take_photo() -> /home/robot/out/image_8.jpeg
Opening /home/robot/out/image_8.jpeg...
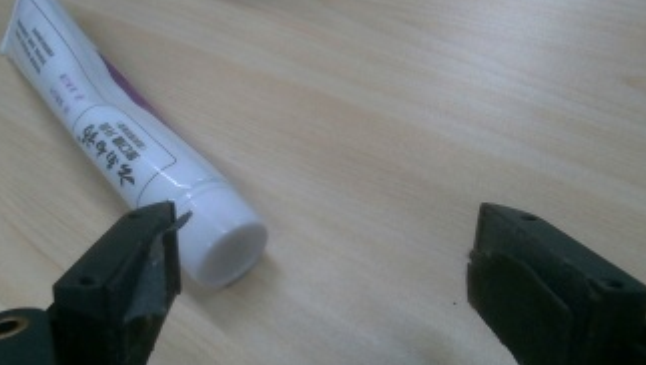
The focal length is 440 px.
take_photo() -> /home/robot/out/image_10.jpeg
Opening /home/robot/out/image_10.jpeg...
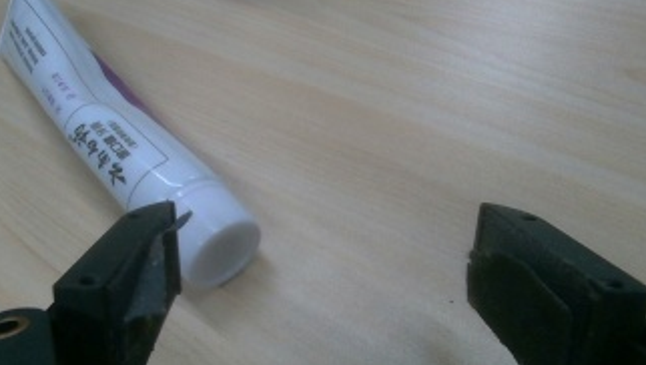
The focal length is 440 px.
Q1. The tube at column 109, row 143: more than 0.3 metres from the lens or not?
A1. No

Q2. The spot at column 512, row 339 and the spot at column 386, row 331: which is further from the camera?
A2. The spot at column 386, row 331.

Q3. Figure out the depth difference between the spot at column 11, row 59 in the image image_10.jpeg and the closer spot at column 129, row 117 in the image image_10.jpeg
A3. Looks like 0.044 metres.

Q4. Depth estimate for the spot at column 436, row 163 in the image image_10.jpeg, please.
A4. Roughly 0.162 metres.

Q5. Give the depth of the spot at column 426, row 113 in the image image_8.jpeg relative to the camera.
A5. About 0.182 metres.

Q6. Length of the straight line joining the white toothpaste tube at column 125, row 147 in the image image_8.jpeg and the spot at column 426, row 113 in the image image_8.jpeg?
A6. About 0.116 metres.

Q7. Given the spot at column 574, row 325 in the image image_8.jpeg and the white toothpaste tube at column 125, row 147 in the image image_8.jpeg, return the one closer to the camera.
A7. The spot at column 574, row 325 in the image image_8.jpeg is the nearer one.

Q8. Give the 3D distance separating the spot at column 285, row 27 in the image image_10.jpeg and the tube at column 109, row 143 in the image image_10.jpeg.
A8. Best guess: 0.115 metres.

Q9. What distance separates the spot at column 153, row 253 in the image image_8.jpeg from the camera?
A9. Somewhere near 0.076 metres.

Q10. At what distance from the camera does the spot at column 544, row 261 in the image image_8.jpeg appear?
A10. Roughly 0.077 metres from the viewpoint.

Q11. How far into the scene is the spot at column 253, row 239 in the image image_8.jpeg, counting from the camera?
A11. 0.132 metres from the camera.

